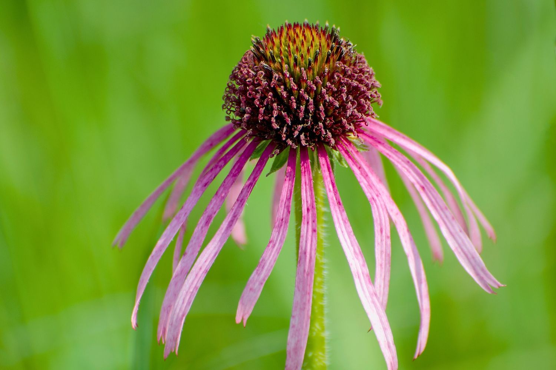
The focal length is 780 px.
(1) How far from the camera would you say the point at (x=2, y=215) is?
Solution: Approximately 173mm
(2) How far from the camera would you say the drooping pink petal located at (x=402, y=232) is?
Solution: Approximately 129mm
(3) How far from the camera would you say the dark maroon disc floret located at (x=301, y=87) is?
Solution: Approximately 140mm
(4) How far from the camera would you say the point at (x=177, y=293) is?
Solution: Approximately 122mm
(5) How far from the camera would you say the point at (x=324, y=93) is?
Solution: Approximately 138mm
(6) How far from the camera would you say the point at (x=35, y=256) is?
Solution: Approximately 184mm
